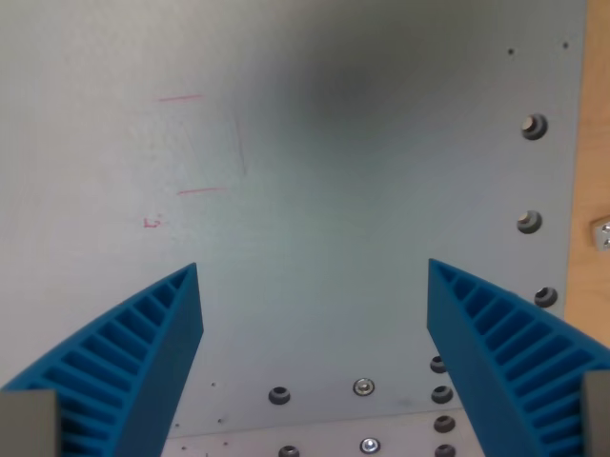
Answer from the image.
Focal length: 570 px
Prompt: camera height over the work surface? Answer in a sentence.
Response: The camera is at 398 millimetres.

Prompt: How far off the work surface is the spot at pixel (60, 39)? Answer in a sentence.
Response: It's 0 millimetres up.

